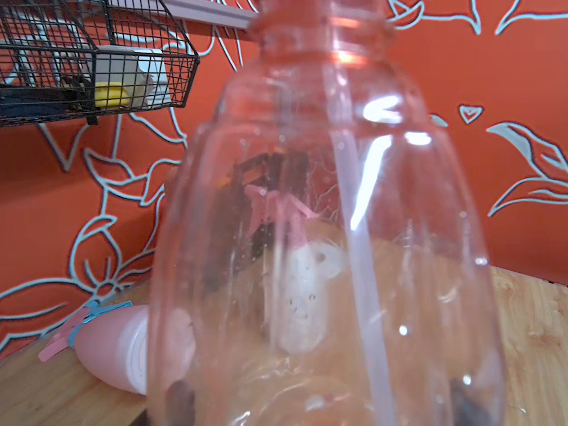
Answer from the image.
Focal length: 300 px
Operator: Is distance camera to the spot at pixel <547, 66> smaller than 30 cm? True or false?
Robot: false
Operator: How far is the spot at pixel <47, 347> from the spot at pixel <503, 187>? Round it.
Robot: 76 cm
Operator: Could you check which is nearer to the camera, the spot at pixel <21, 307> or the spot at pixel <503, 187>?
Robot: the spot at pixel <21, 307>
Operator: What's the z-distance of the spot at pixel <47, 347> from the camera? Round it.
Robot: 41 cm
Operator: From the camera, how far is the spot at pixel <14, 190>? Round it.
Robot: 41 cm
Operator: How far apart are the spot at pixel <21, 307> and the spot at pixel <14, 190> in real space, point to point? Round it.
Robot: 14 cm
Operator: Estimate depth: the spot at pixel <562, 50>. Round it.
Robot: 44 cm
